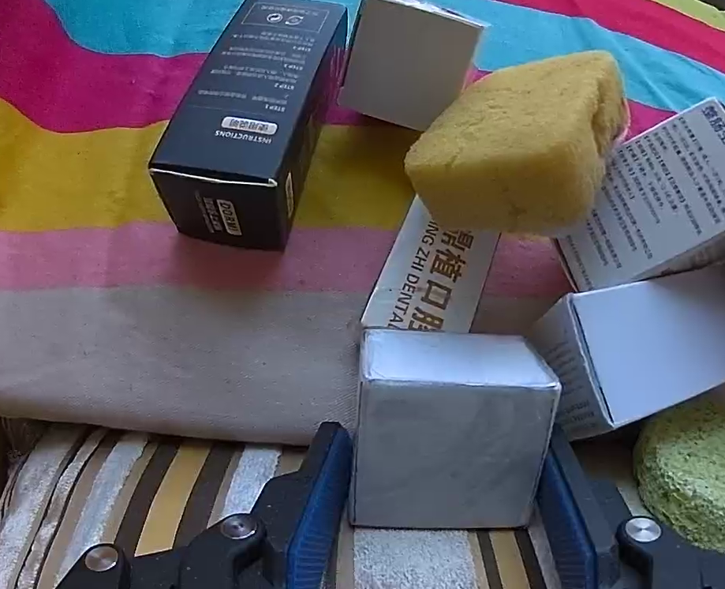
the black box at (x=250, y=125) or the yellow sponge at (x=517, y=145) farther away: the black box
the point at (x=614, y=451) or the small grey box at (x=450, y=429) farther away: the point at (x=614, y=451)
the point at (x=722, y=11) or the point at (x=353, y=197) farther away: the point at (x=722, y=11)
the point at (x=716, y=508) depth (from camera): 9 cm
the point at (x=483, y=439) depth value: 10 cm
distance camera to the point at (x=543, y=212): 11 cm
